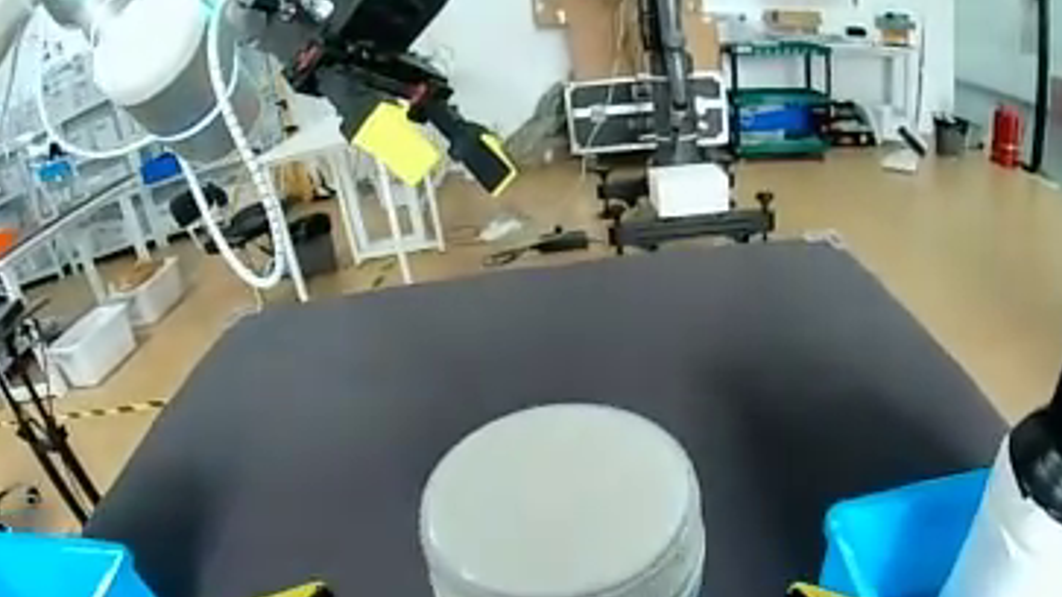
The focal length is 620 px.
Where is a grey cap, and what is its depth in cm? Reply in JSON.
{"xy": [557, 516], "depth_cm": 8.0}
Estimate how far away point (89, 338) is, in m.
2.059
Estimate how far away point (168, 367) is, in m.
2.160
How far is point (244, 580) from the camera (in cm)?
31.4
